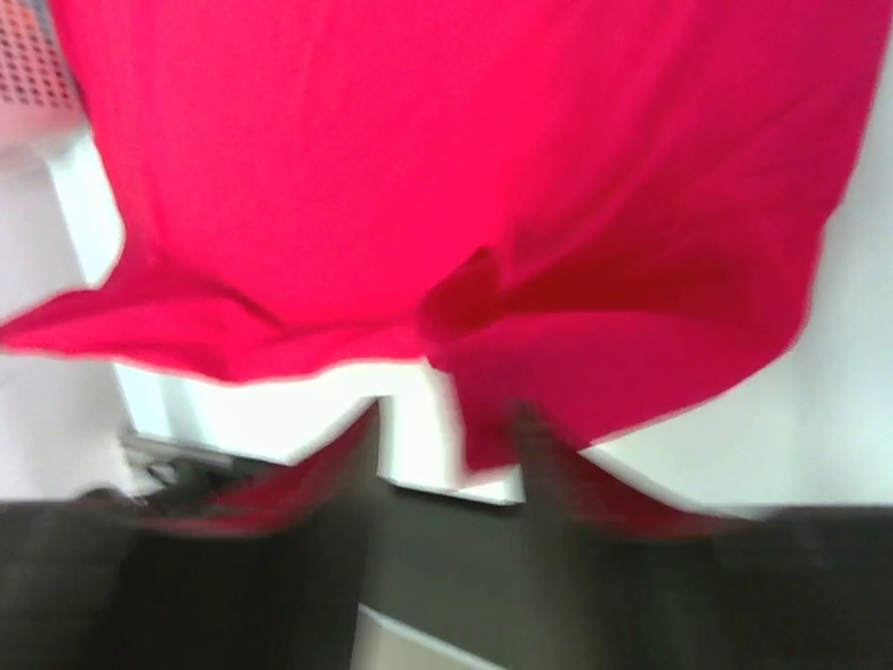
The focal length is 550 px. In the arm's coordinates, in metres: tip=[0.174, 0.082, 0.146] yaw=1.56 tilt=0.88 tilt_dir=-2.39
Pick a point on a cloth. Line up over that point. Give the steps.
Cloth: at (565, 201)
Going straight down, the gripper lands at: (625, 317)
Error right in the picture ~ -0.037 m
Error up in the picture ~ 0.047 m
Picture right, in the arm's axes = (cos(yaw), sin(yaw)) = (cos(1.56), sin(1.56)) = (0.011, 1.000)
Picture up, in the arm's axes = (-sin(yaw), cos(yaw)) = (-1.000, 0.011)
Move = error right * picture right + error up * picture up = -0.037 * (0.011, 1.000) + 0.047 * (-1.000, 0.011) = (-0.047, -0.036) m
Goal = tip + move = (0.174, 0.082) + (-0.047, -0.036) = (0.127, 0.046) m
Length of the move = sqrt((-0.047)**2 + (-0.036)**2) = 0.059 m
Lined up already (within 0.02 m)? 0.059 >= 0.02, so no
